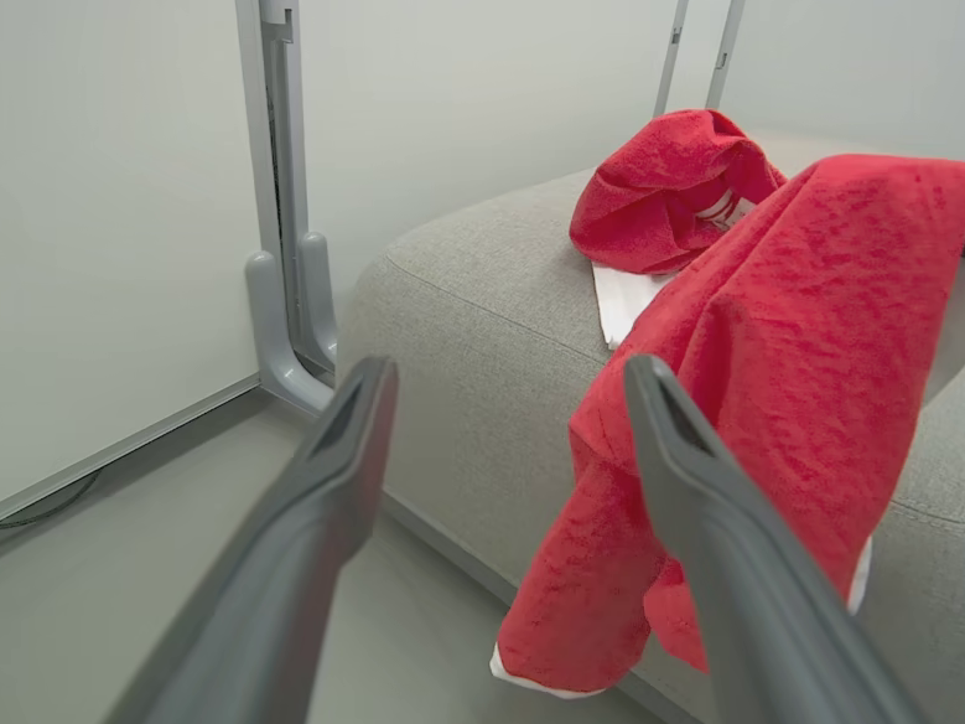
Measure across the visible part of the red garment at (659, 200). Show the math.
True size ≈ 13.3 cm
Opposite edges: (591, 258), (741, 131)
Size in the image = sqrt((741 - 591)^2 + (258 - 131)^2) = 197 px
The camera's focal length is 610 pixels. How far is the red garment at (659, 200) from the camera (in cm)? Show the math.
Distance = focal length * true size / size in the image = 610 * 13.3 / 197 = 41.2 cm
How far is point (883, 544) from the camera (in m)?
0.319
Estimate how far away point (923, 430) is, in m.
0.352
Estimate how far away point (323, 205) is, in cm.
77.2
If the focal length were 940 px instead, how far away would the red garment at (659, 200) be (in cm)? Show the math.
Distance = focal length * true size / size in the image = 940 * 13.3 / 197 = 63.5 cm
